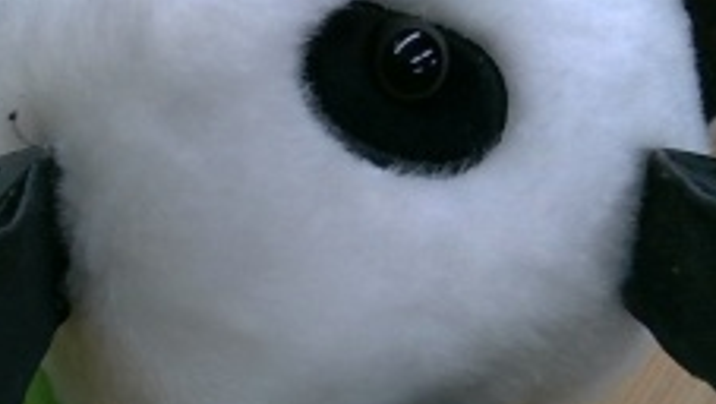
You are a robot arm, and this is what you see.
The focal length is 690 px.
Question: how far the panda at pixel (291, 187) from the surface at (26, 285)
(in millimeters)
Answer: Between the panda at pixel (291, 187) and the surface at (26, 285), the distance is 34 mm.

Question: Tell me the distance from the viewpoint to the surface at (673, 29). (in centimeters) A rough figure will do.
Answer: Along the camera's viewing axis, the surface at (673, 29) is 9 cm out.

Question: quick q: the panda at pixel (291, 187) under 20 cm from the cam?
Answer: yes

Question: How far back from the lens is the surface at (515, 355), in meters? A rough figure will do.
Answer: The surface at (515, 355) sits 0.08 m from the camera.

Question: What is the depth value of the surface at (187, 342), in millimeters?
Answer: The surface at (187, 342) sits 83 mm from the camera.

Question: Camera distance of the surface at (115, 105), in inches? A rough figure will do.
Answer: The distance from the camera to the surface at (115, 105) is 3 in.

